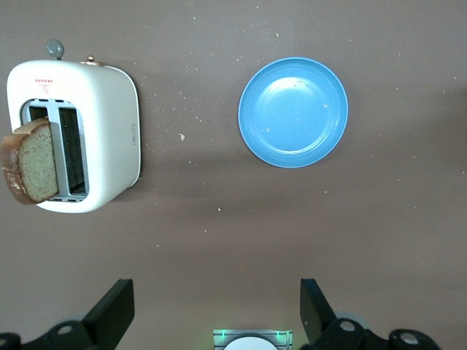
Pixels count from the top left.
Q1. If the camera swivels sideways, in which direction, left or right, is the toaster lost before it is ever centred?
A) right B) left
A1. A

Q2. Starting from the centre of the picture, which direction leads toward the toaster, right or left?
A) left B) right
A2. A

